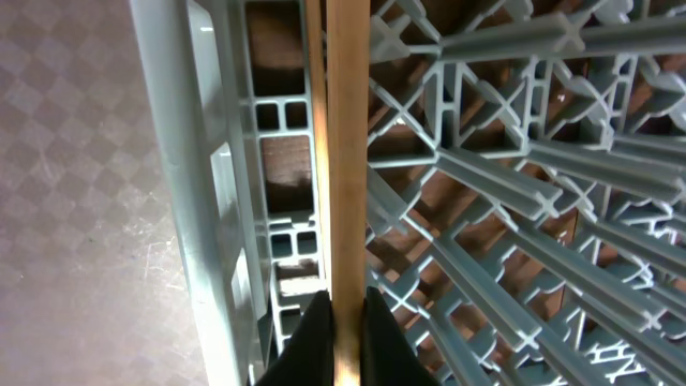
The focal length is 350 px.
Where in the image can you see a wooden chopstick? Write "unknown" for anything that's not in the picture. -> (345, 128)
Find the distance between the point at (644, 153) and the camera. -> About 18.1 cm.
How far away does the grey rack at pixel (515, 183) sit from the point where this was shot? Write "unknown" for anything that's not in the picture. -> About 12.2 cm.
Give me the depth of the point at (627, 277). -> About 21.9 cm.
